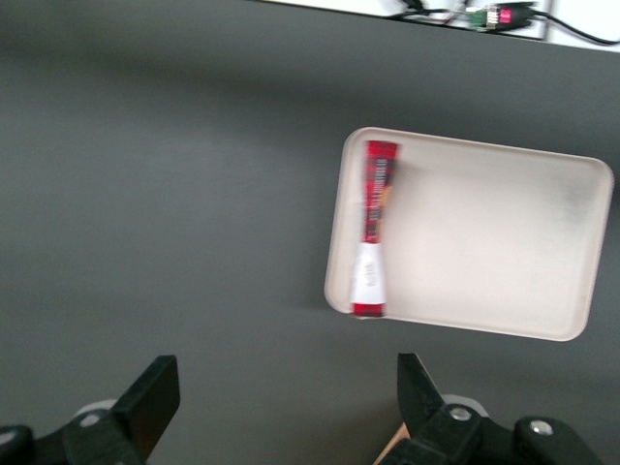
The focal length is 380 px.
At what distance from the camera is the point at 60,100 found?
21.24 inches

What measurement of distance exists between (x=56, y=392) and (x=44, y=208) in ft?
0.913

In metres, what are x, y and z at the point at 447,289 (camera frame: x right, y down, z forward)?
(0.195, 0.075, 0.544)

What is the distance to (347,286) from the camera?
546mm

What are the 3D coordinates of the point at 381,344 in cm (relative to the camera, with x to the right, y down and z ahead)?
(10.1, 15.7, 55.3)

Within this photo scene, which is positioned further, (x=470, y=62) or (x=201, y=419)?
(x=201, y=419)

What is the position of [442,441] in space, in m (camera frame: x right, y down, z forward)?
(0.031, 0.049, 0.090)

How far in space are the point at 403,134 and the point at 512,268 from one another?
0.251m

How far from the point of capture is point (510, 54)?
1.725ft

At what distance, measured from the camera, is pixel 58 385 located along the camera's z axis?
0.565m

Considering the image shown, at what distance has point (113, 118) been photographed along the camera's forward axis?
0.540 m

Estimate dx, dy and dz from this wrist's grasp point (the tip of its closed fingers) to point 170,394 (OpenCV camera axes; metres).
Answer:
(-0.041, 0.007, -0.023)

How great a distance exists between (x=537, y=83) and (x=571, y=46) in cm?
6.6

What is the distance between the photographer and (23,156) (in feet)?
1.788

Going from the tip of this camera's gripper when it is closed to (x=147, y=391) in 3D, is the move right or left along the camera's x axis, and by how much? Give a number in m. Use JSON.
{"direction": "left", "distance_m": 0.041}

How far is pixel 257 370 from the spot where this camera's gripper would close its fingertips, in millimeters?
427

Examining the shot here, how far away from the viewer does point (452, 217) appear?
53.8 cm

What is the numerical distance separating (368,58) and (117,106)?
1.201 feet

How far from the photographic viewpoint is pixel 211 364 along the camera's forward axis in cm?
55.9

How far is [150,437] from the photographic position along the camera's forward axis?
12.3 cm

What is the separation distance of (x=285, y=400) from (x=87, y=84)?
54.4 centimetres

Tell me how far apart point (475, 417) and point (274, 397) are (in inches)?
19.98

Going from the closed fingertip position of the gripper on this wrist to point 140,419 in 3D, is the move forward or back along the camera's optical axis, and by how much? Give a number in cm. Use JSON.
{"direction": "back", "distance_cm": 4.7}
